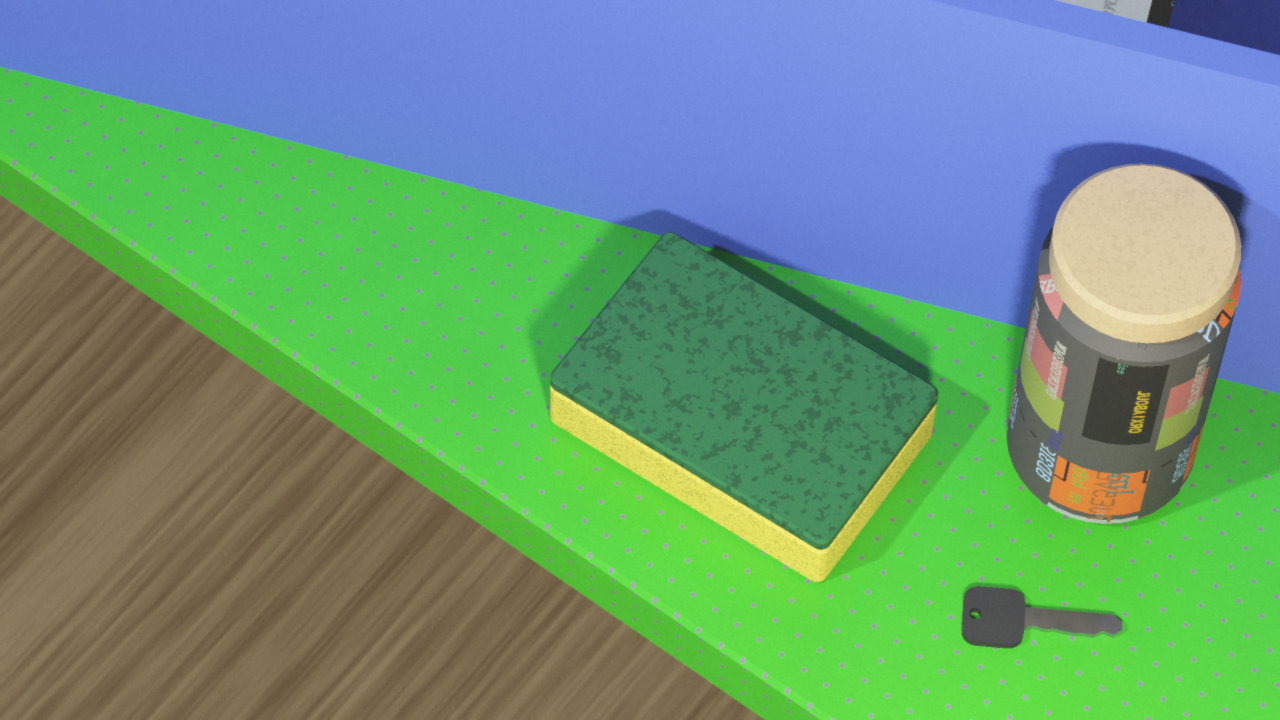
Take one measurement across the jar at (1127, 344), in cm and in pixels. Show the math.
Real size ≈ 6.0 cm
Endpoints: (1028, 318), (1219, 369)
Size in the image = √((1219 − 1028)² + (369 − 318)²) = 198 px
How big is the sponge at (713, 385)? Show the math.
Real size ≈ 11.0 cm
Endpoints: (597, 315), (888, 492)
Size in the image = √((888 − 597)² + (492 − 315)²) = 341 px
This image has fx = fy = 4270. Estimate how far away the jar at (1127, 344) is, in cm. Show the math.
Depth = focal length × real size ÷ size in the image = 4270 × 6.0 ÷ 198 = 129.4 cm
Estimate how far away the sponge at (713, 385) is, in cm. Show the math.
Depth = focal length × real size ÷ size in the image = 4270 × 11.0 ÷ 341 = 137.7 cm
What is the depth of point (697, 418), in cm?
135.9
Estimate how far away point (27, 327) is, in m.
2.330
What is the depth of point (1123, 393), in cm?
129.6
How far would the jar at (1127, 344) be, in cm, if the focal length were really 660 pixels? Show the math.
Depth = focal length × real size ÷ size in the image = 660 × 6.0 ÷ 198 = 20.0 cm
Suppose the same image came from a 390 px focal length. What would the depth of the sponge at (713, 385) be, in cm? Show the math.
Depth = focal length × real size ÷ size in the image = 390 × 11.0 ÷ 341 = 12.6 cm
